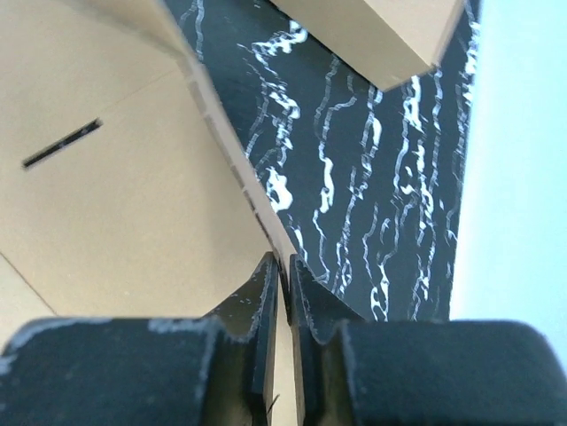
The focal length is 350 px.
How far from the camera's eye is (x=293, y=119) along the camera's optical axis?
316 mm

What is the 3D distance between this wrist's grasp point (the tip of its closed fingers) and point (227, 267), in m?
0.138

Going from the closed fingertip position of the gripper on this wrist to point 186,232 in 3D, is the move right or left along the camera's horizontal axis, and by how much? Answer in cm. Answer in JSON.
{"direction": "left", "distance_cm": 7.4}

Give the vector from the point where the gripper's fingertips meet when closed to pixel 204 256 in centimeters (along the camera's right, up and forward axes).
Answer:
(-6.2, -1.1, 11.9)

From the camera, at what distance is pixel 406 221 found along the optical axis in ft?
1.292

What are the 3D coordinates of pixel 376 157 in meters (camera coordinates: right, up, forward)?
(0.095, 0.062, 0.365)

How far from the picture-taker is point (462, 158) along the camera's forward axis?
430 millimetres

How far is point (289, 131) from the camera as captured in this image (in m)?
0.315

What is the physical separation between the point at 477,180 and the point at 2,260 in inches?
19.15

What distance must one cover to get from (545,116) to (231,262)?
40.3cm

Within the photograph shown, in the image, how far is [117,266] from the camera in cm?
23.9

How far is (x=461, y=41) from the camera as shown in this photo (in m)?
0.410

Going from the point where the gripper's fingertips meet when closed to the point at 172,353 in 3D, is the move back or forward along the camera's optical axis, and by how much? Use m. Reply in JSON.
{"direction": "back", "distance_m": 0.115}

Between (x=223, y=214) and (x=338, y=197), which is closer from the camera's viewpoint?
(x=223, y=214)

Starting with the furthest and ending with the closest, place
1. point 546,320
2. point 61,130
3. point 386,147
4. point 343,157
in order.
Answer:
1. point 546,320
2. point 386,147
3. point 343,157
4. point 61,130

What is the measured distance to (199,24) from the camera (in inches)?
10.62

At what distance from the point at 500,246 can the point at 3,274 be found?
19.98 inches

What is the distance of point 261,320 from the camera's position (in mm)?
89

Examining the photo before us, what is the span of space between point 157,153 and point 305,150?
135 millimetres

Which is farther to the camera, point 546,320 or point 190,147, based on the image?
point 546,320

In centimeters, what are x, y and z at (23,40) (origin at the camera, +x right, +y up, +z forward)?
(-16.1, 10.8, 21.0)

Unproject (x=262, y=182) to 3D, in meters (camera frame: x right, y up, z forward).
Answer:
(-0.021, 0.030, 0.307)

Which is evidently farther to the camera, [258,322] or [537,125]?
[537,125]

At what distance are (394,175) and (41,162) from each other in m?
0.317

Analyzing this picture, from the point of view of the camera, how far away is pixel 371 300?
0.380 m

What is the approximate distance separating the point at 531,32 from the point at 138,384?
0.557m

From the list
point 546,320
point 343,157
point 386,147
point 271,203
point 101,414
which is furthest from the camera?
point 546,320
